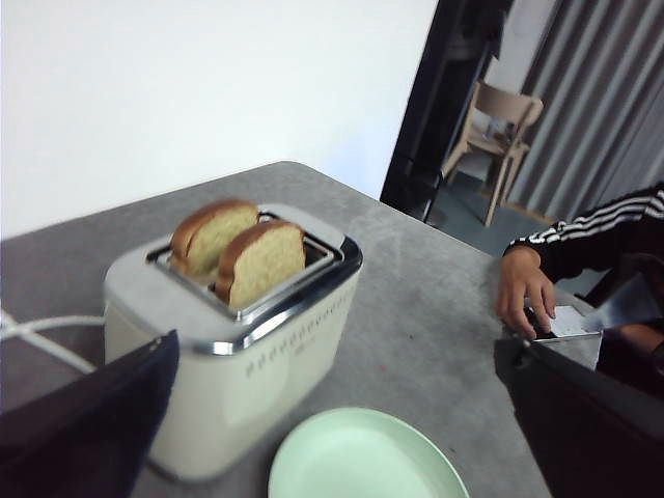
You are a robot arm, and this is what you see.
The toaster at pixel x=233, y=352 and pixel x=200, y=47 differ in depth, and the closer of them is the toaster at pixel x=233, y=352.
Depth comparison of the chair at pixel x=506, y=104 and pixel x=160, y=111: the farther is the chair at pixel x=506, y=104.
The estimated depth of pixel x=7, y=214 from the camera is 674 millimeters.
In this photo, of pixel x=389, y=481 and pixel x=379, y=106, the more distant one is pixel x=379, y=106.
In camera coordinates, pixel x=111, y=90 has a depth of 720 millimeters.
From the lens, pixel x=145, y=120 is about 795 millimeters away.
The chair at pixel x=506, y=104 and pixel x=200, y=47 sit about 2433 millimeters from each other.
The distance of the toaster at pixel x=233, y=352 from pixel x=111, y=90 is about 546 millimeters.
